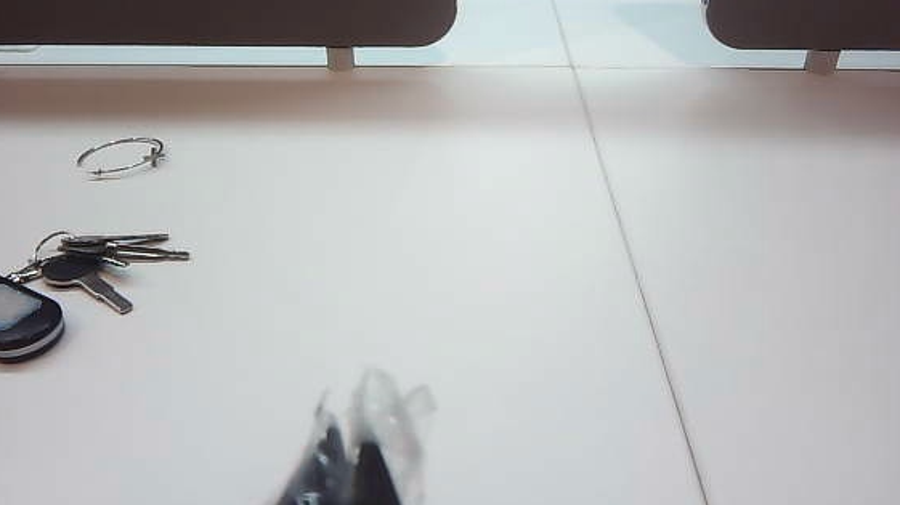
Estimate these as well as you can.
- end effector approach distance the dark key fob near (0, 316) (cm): 19.5
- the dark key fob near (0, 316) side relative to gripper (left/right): left
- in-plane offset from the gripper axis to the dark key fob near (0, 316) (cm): 18.4 to the left, 14.5 down
